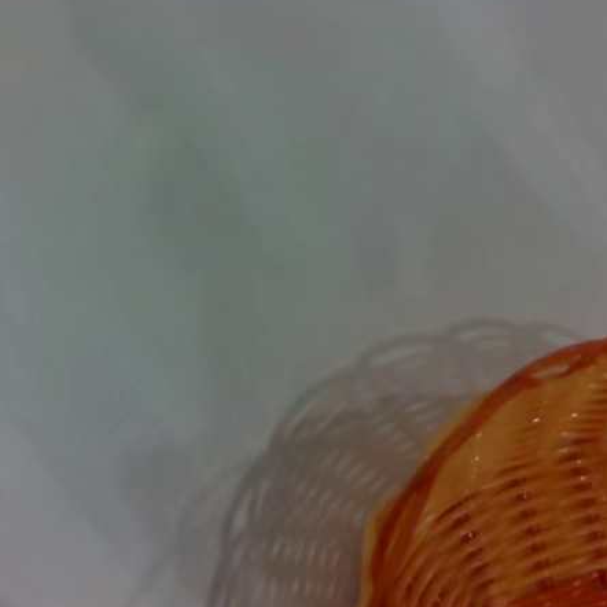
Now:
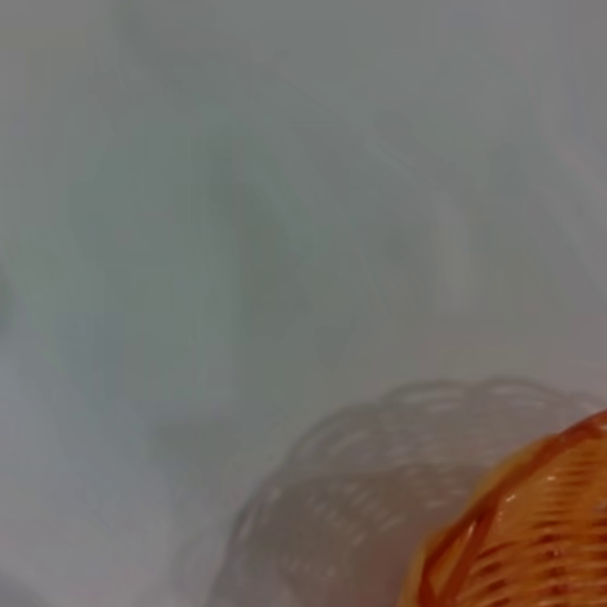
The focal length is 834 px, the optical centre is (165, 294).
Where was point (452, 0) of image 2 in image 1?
out of view
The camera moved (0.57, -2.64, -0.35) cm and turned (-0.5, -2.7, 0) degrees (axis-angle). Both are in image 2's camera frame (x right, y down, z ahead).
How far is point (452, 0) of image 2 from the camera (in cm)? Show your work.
Same point in image 1: out of view, so can't triangulate
Estimated depth ≈ 29.1 cm
